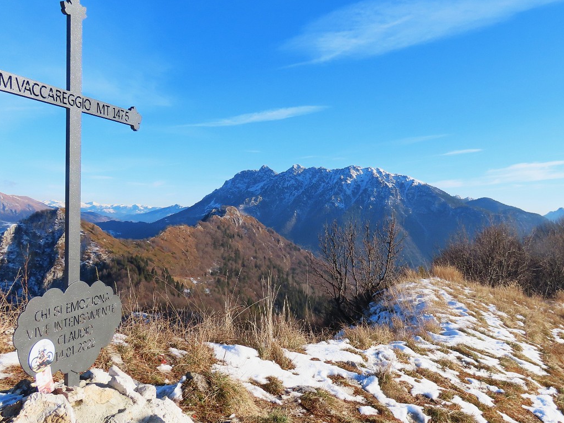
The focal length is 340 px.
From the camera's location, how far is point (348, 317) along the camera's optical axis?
1147 centimetres

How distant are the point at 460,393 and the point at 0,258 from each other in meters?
55.2

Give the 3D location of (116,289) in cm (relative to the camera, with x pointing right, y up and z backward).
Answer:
(-219, -105, -466)

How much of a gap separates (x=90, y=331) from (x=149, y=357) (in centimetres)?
172

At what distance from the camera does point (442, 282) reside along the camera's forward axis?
13.3m

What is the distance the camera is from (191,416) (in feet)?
10.3

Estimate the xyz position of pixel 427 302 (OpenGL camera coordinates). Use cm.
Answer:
(423, -266, -966)

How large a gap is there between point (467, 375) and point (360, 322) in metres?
4.06

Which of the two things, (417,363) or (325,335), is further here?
(325,335)

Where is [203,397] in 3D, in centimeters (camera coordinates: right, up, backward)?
(-76, -184, -340)

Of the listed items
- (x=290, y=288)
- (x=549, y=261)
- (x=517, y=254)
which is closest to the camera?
(x=517, y=254)

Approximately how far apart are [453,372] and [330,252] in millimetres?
6667

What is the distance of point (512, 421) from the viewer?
4.46m

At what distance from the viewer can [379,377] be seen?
4874mm

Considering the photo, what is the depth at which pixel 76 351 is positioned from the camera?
2.82 metres

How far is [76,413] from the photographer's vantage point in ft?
7.43

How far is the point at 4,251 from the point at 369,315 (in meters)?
68.7

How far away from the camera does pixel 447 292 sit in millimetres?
11733

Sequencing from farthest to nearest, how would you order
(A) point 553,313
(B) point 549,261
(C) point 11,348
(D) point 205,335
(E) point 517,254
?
(B) point 549,261 > (E) point 517,254 > (A) point 553,313 > (D) point 205,335 > (C) point 11,348

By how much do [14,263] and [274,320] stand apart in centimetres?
6937

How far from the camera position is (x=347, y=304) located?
38.6ft

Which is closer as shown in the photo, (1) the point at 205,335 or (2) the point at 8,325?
(2) the point at 8,325

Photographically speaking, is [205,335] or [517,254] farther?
[517,254]
